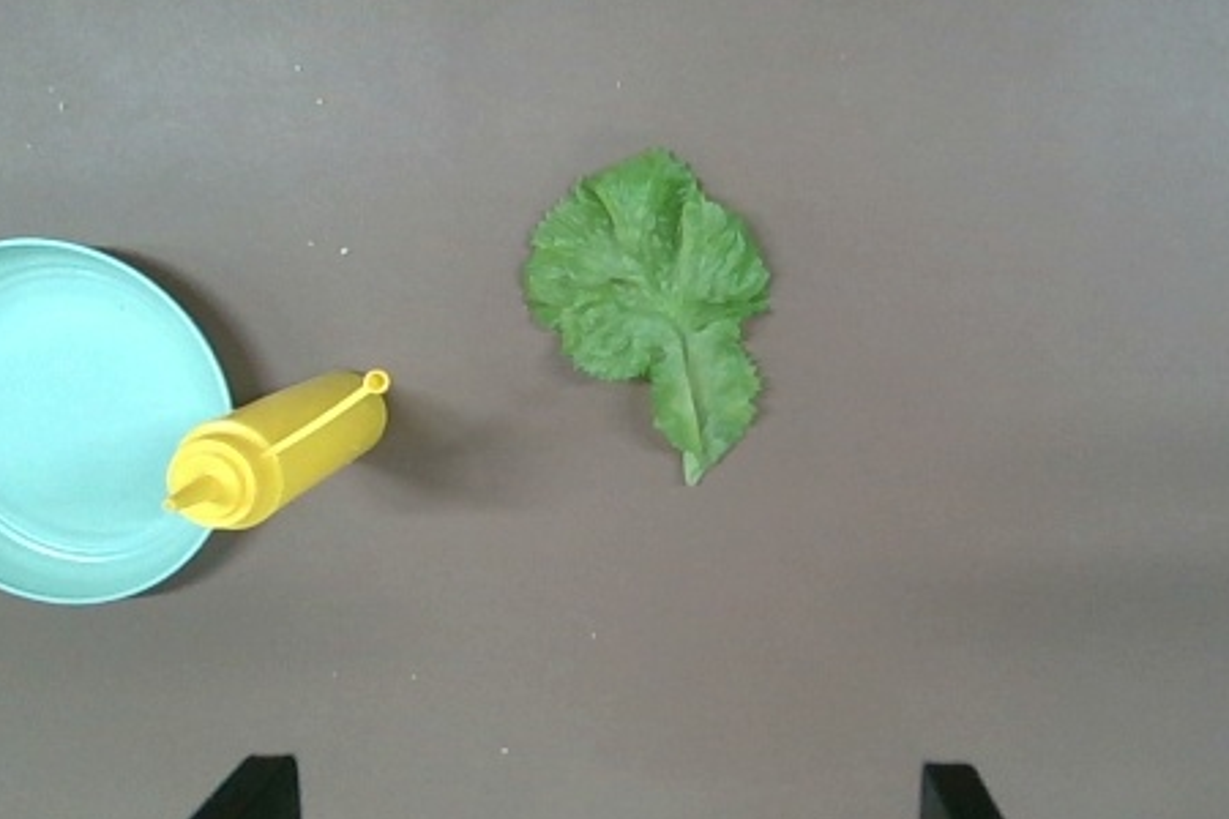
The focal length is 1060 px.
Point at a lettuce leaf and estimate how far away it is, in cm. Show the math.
Position in the image: (643, 274)
Edge pixels: (568, 197), (756, 395)
Apparent size = sqrt((756 - 568)^2 + (395 - 197)^2) = 273 px
Physical size ≈ 14.1 cm
Depth = focal length * physical size / apparent size = 1060 * 14.1 / 273 = 54.7 cm
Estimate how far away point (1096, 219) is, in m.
0.538
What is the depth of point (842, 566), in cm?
57.8
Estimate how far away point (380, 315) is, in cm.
56.3
